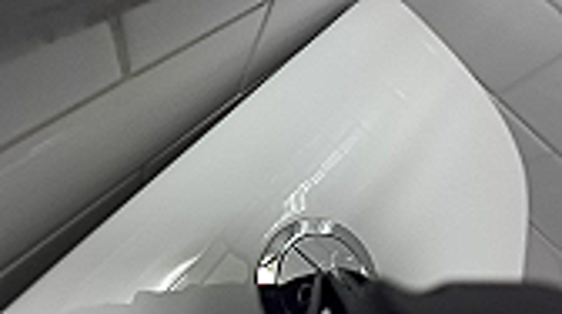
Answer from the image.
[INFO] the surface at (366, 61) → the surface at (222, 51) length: 13 cm
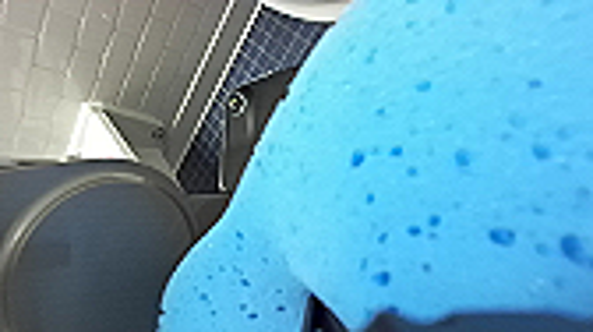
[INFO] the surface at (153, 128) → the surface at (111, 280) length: 110 cm
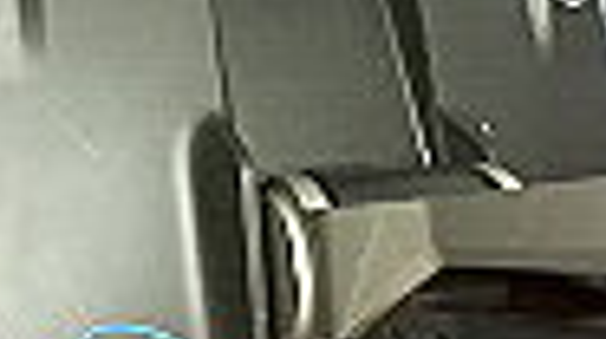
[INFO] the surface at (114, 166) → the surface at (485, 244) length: 25 cm
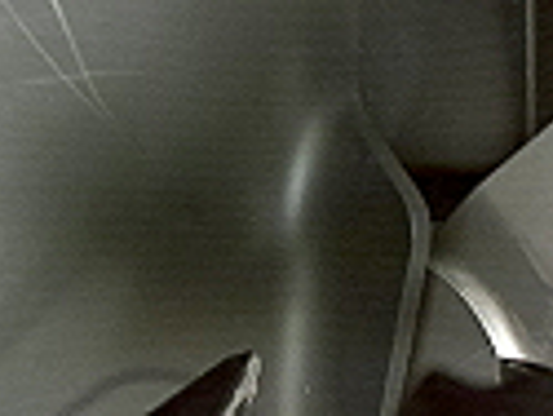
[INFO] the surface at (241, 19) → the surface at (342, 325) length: 13 cm
